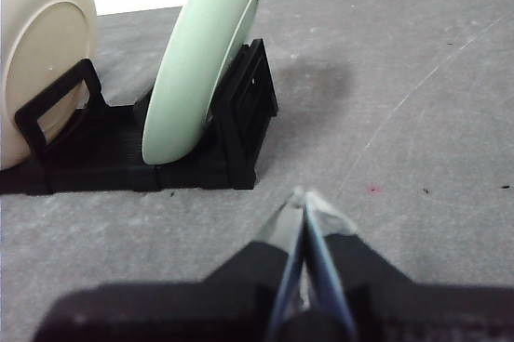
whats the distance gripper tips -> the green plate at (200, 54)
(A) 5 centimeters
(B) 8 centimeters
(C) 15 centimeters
(C) 15 centimeters
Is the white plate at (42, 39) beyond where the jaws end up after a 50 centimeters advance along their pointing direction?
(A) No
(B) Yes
(A) No
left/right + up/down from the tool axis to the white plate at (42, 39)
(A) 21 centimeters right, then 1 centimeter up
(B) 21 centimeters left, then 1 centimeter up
(B) 21 centimeters left, then 1 centimeter up
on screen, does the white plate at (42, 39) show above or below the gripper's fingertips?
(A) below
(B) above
(B) above
